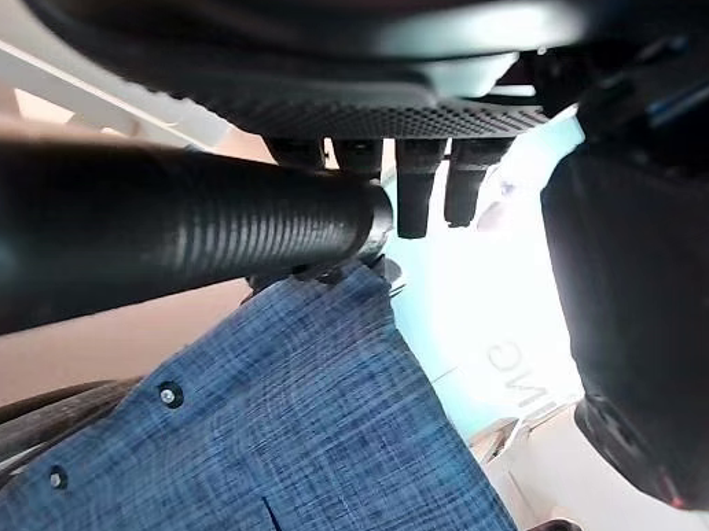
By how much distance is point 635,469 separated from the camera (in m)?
0.07

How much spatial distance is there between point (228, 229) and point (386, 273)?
126 millimetres

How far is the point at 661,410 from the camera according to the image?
0.200 feet

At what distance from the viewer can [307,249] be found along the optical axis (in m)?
0.08

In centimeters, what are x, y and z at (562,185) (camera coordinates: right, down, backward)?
(3.0, -1.2, -5.8)

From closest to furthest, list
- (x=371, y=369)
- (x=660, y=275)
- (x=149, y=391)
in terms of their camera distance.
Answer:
(x=660, y=275) → (x=371, y=369) → (x=149, y=391)

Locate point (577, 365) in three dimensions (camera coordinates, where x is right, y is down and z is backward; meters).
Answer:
(0.042, 0.019, -0.073)

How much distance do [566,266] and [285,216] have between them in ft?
0.16

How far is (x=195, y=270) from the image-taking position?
64 mm

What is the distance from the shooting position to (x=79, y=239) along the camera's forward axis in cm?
5.3

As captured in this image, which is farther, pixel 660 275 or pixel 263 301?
pixel 263 301

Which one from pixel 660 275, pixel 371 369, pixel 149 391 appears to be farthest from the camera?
pixel 149 391

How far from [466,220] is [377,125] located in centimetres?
8.3

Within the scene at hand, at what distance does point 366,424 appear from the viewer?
155 mm

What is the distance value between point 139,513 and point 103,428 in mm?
48

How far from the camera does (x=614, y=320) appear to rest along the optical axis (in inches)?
2.39

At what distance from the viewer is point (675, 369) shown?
5.6 centimetres

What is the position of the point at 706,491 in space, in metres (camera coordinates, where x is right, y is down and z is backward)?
(0.058, 0.037, -0.061)

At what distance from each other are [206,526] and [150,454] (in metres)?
0.05

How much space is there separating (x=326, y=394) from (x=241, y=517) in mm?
73

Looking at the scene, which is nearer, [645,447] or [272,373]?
[645,447]

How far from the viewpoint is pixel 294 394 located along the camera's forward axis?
0.577 ft
